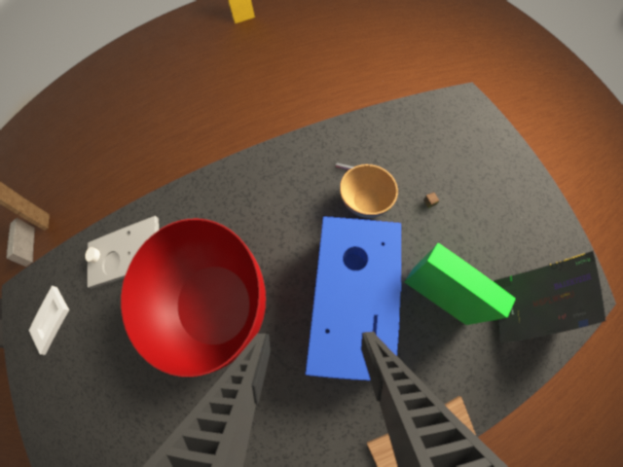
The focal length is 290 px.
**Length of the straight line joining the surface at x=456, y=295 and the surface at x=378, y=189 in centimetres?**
22.6 centimetres

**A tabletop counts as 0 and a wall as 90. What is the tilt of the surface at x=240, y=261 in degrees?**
55°

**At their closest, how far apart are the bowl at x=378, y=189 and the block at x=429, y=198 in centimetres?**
5.9 centimetres

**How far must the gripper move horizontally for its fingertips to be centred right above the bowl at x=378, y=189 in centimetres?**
24.1 centimetres

